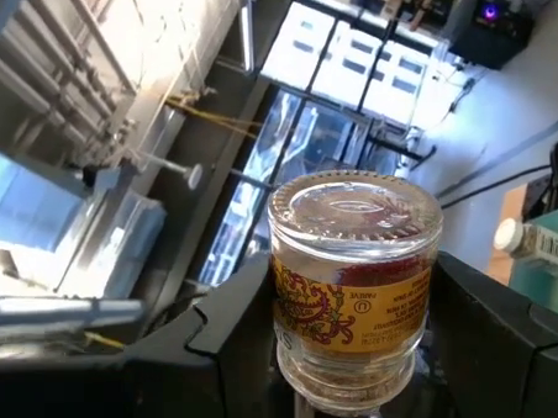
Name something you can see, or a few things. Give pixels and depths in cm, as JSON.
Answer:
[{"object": "spice jar", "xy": [353, 295], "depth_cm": 8.6}]

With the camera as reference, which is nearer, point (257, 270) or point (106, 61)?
point (257, 270)

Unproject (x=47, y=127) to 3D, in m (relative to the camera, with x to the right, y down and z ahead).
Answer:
(-1.311, -0.465, 2.416)

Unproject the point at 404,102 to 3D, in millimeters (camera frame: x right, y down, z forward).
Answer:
(1392, -1178, 4332)

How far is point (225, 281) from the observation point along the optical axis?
0.289ft

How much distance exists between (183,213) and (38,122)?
1.676 meters

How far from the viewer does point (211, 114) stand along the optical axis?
406.9 cm

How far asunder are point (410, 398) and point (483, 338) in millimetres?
351

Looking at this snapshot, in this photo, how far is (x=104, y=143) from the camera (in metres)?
2.949

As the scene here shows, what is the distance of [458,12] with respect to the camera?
10.528ft

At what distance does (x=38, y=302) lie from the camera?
2.206 metres

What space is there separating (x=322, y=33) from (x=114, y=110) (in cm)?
246.2

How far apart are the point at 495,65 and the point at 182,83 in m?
2.754

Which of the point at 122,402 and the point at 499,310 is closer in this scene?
the point at 122,402

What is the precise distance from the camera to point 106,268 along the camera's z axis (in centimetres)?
331.1

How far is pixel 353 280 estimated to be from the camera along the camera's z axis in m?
0.085

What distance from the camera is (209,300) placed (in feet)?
0.257

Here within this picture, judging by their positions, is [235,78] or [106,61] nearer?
[106,61]
